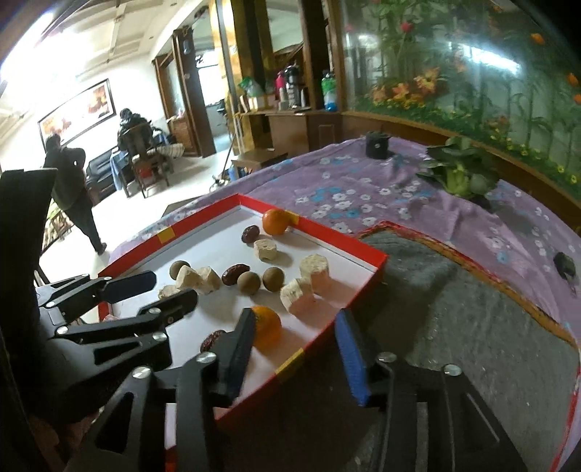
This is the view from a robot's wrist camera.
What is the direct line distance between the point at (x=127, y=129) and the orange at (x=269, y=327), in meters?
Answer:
2.979 m
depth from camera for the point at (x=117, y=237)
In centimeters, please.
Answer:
181.1 cm
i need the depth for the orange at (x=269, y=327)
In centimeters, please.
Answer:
15.8 cm
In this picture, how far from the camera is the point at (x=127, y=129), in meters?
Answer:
1.776 m
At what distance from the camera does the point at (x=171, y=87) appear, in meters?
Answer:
2.856 m
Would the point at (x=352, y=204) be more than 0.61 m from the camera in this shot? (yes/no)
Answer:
no
